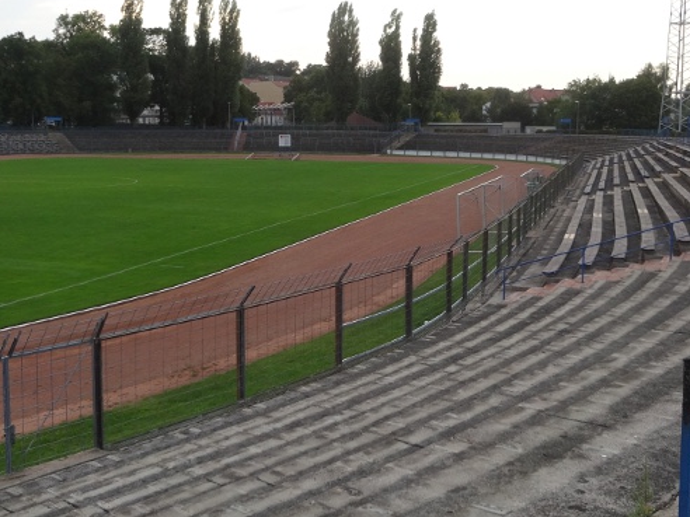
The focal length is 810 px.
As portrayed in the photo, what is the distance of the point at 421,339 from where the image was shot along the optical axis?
46.6 feet

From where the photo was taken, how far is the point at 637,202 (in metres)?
30.9

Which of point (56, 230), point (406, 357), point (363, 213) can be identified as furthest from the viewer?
point (363, 213)

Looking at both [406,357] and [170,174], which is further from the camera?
[170,174]

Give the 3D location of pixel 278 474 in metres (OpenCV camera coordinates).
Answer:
(-0.65, 2.10, 7.91)

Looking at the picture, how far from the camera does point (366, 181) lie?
5669 centimetres

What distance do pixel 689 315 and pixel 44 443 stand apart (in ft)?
33.5

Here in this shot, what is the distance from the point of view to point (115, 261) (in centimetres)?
2611

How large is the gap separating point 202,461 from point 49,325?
35.8 feet

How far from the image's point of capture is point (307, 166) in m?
72.5

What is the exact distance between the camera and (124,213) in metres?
37.9

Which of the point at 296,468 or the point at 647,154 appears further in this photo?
the point at 647,154

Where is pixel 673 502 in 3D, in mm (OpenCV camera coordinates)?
(2581, 1913, 6357)

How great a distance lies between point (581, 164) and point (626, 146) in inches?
785

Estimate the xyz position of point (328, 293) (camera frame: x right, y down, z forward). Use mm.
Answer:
(-432, 938, 21755)

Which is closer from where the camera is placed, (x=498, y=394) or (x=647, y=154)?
(x=498, y=394)

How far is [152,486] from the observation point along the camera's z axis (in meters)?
7.90

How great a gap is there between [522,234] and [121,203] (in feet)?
80.9

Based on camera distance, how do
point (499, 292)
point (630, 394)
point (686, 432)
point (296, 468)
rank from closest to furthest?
point (686, 432)
point (296, 468)
point (630, 394)
point (499, 292)

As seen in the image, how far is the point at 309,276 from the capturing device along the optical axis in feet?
77.9

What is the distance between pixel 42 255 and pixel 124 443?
61.9 feet

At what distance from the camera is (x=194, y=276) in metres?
23.9

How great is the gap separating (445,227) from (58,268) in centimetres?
1711
